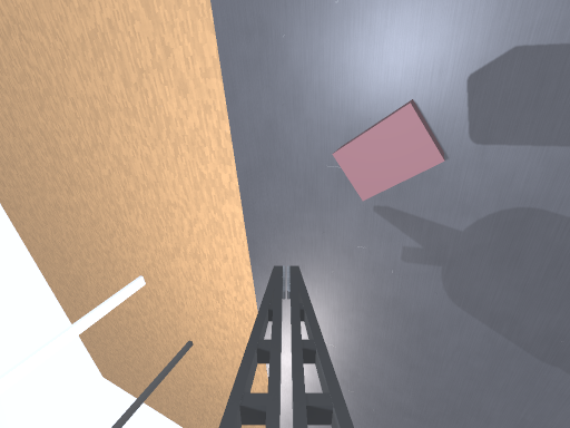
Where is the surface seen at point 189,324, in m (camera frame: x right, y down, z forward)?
(-0.886, 1.031, 2.532)

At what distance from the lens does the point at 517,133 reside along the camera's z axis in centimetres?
21.2

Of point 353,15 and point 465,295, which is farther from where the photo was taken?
point 465,295

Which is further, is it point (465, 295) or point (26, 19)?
point (26, 19)

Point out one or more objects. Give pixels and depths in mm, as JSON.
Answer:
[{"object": "block", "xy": [390, 152], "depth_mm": 231}]

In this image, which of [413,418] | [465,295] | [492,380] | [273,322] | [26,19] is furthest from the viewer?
[26,19]

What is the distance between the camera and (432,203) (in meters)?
0.26

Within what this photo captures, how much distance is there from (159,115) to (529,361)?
176.8 cm

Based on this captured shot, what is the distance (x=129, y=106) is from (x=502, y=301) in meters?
1.94

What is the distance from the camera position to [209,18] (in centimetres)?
119.4

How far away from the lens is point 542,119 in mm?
202

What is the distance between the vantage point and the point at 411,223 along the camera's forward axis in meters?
0.28

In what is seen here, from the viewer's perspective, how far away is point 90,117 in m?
1.85

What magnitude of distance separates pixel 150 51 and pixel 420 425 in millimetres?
1768

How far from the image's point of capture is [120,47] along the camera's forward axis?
4.848 ft

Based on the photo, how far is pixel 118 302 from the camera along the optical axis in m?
2.33

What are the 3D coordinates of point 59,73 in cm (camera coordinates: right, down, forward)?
(-148.4, -92.7, 179.0)

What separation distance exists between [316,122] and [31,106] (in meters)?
2.80
